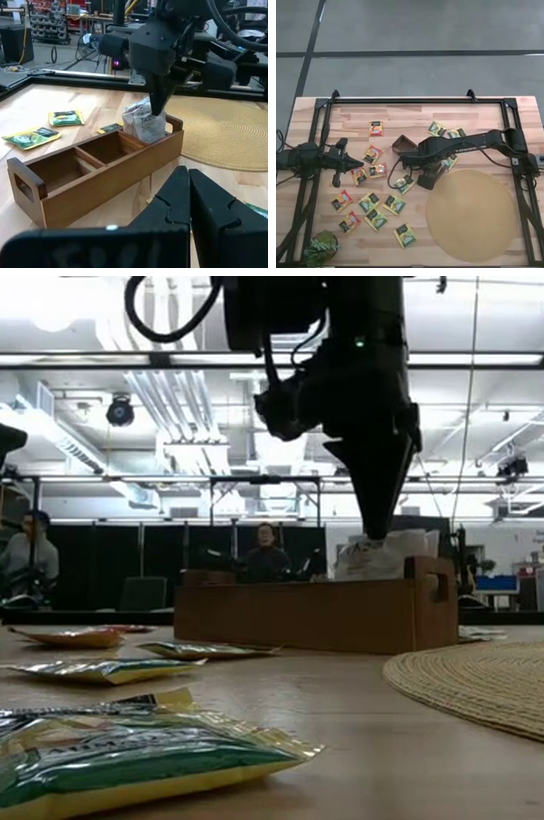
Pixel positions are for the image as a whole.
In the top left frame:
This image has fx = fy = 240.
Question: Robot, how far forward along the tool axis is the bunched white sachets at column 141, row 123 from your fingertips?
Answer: Around 254 millimeters

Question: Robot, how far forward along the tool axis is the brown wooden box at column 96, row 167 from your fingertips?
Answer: Around 176 millimeters

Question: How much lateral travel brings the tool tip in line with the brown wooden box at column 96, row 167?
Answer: Left 102 millimeters

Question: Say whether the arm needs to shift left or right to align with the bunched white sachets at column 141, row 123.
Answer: Left

